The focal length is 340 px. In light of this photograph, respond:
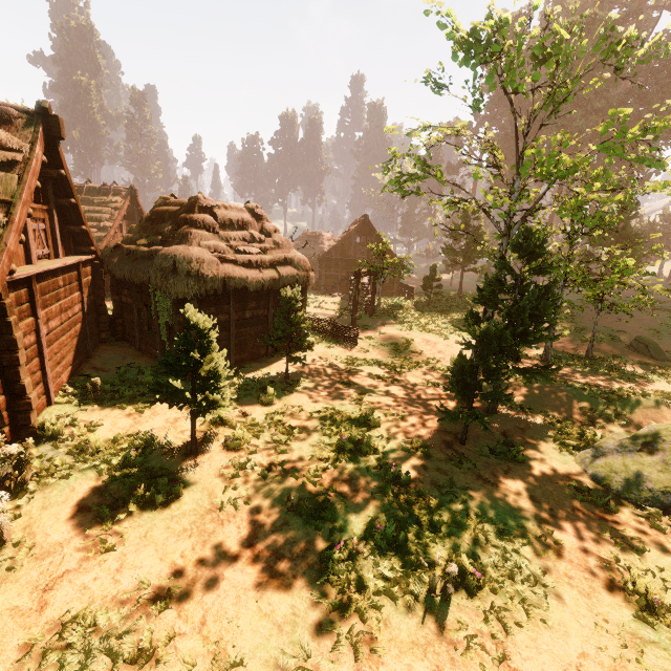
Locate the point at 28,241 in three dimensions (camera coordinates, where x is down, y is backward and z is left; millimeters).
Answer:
(-2552, -9125, 8341)

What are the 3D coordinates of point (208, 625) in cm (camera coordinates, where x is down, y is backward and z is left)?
(413, -478, 182)

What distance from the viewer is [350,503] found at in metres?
7.19

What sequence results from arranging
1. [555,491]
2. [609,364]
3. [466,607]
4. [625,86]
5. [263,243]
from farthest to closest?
1. [625,86]
2. [609,364]
3. [263,243]
4. [555,491]
5. [466,607]

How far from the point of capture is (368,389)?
13.3 meters

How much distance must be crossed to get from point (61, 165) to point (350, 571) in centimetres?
1359

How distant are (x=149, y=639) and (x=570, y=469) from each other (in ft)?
32.4

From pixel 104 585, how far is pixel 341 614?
368 centimetres

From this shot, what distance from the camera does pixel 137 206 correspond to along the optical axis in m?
27.5

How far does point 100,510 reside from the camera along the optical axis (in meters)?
6.39

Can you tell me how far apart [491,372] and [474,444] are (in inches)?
94.1

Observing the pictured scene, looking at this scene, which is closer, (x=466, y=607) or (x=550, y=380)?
(x=466, y=607)

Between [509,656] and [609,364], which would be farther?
[609,364]

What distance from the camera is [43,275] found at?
9.39 metres

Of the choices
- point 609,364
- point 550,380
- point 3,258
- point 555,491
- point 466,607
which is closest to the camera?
point 466,607

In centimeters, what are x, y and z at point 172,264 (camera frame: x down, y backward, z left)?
(-235, -1116, 543)

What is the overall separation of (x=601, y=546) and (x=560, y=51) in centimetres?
1391

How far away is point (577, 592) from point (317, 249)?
44.7m

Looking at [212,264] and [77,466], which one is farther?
[212,264]

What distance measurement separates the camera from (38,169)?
28.7ft

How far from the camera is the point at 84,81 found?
69000 millimetres

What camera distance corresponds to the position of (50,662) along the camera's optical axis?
4207 millimetres

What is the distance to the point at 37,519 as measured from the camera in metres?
6.19
